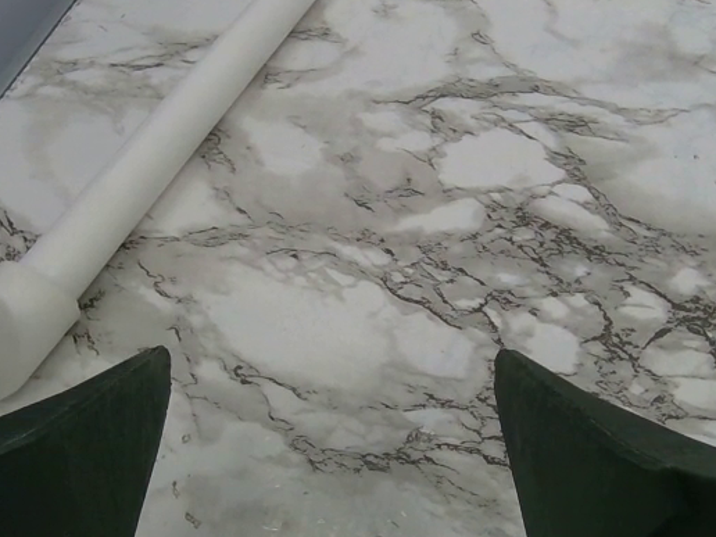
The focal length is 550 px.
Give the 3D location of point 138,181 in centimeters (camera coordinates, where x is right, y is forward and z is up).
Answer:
(-9.3, 23.2, 3.7)

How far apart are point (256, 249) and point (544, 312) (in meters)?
0.12

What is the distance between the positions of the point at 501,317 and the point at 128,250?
16.2cm

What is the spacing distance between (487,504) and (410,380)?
5.0 centimetres

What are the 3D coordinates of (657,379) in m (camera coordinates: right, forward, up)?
(0.112, 0.200, -0.041)

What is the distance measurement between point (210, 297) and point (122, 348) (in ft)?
0.13

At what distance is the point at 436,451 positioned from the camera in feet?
0.62

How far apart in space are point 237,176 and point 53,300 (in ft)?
0.33

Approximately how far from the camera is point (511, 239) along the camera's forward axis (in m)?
0.24

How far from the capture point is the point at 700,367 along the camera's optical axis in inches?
7.98

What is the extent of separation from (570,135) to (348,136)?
110mm

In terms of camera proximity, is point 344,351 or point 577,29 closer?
point 344,351

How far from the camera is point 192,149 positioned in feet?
0.84

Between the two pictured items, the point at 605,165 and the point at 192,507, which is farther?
the point at 605,165

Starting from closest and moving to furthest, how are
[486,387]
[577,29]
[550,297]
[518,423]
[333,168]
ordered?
[518,423], [486,387], [550,297], [333,168], [577,29]

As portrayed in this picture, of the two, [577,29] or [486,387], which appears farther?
[577,29]

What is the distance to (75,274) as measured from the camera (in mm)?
210

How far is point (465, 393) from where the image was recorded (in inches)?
7.85

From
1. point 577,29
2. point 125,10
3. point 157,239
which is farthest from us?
point 125,10

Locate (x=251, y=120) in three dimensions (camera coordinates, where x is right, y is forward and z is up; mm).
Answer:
(-54, 282, 76)

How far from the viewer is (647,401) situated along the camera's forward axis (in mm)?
196

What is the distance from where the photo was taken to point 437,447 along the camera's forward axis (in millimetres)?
189

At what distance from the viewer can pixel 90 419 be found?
0.338 ft
